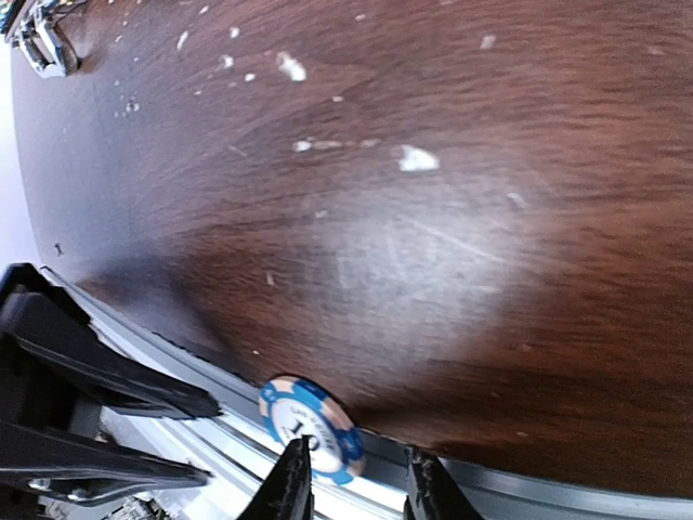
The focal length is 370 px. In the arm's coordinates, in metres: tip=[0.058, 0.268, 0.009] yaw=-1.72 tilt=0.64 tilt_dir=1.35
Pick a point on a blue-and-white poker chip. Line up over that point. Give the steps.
Blue-and-white poker chip: at (297, 408)
Going straight down, the gripper lands at: (357, 454)
Gap right in the picture ≈ -0.020 m
Gap up in the picture ≈ 0.008 m
Picture right, in the arm's axes = (cos(yaw), sin(yaw)) = (cos(-1.72), sin(-1.72)) = (-0.149, -0.989)
Picture up, in the arm's axes = (-sin(yaw), cos(yaw)) = (0.989, -0.149)
Move = gap right × picture right + gap up × picture up = -0.020 × (-0.149, -0.989) + 0.008 × (0.989, -0.149) = (0.011, 0.019) m
Target = tip + move = (0.058, 0.268) + (0.011, 0.019) = (0.069, 0.287) m
Distance to move = √(0.011² + 0.019²) = 0.022 m
Lined up to begin with (within 0.02 m)? 0.022 ≥ 0.02, so no
